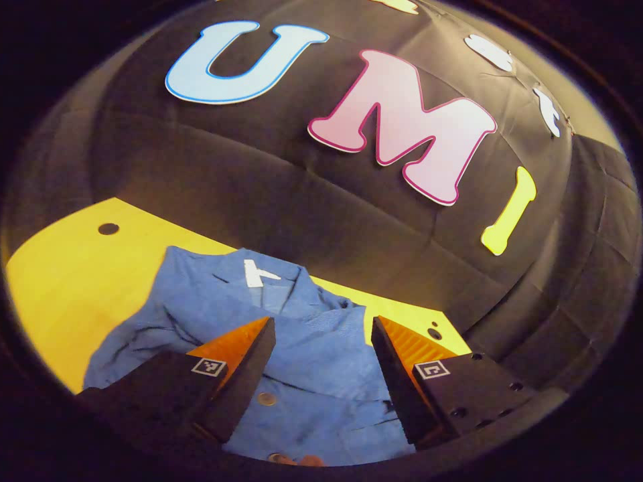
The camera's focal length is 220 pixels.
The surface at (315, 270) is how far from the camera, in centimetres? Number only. 50.2
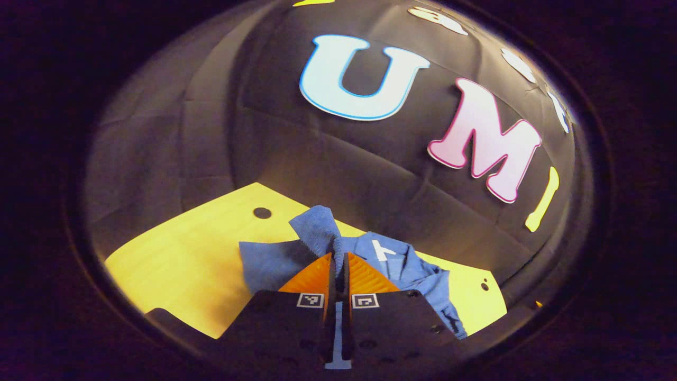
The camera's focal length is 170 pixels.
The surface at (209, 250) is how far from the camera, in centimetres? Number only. 26.2
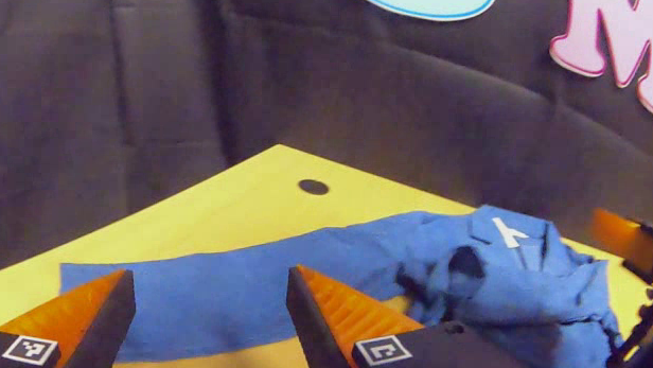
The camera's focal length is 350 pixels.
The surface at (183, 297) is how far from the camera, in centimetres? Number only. 27.3
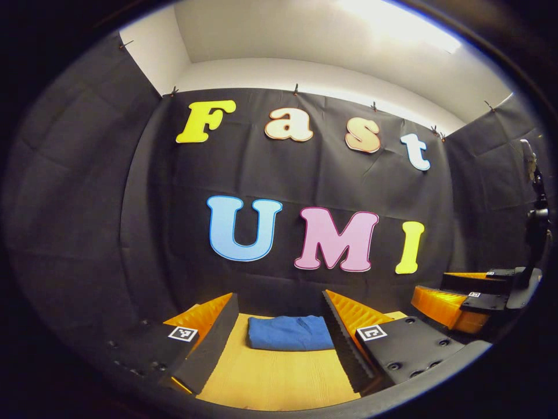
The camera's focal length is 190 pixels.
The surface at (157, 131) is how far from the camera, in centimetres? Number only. 83.3
